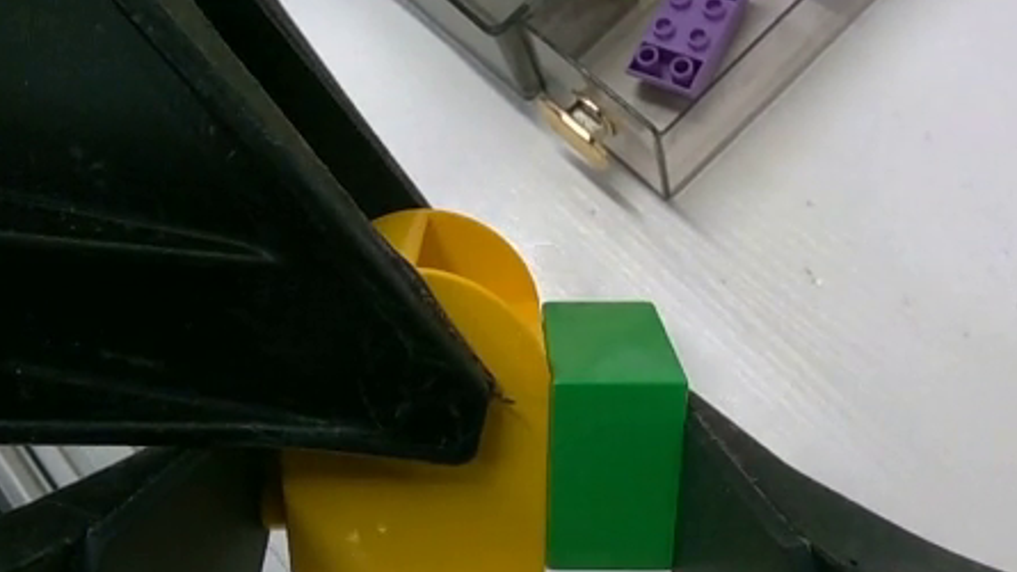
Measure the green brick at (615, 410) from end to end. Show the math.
Real size ≈ 4.2 cm
Opposite edges: (615, 303), (615, 568)
Size in the image = 568 - 303 = 265 px
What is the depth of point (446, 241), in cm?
14.6
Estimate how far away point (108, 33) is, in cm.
9.5
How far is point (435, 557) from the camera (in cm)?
13.0
